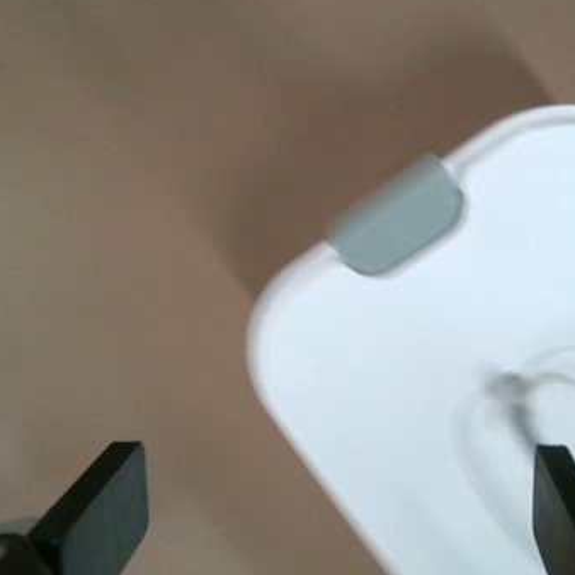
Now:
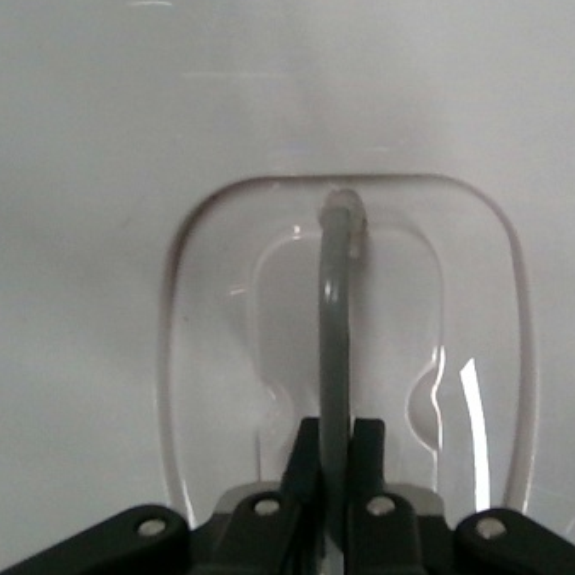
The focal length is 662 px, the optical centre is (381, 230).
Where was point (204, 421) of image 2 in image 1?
out of view
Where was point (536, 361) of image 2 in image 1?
out of view
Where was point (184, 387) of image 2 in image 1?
out of view
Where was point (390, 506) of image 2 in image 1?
on the gripper
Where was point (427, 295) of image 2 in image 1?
out of view
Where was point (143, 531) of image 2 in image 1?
on the gripper
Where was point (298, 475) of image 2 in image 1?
on the gripper
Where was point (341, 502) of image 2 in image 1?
on the gripper
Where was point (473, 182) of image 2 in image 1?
out of view
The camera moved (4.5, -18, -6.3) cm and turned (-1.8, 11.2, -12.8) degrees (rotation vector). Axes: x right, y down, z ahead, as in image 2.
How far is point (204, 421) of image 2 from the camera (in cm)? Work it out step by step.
In image 1: out of view, so can't triangulate
Depth by eye ≈ 18.4 cm
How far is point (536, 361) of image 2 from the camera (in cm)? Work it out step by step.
In image 1: out of view, so can't triangulate
Depth by eye ≈ 18.8 cm
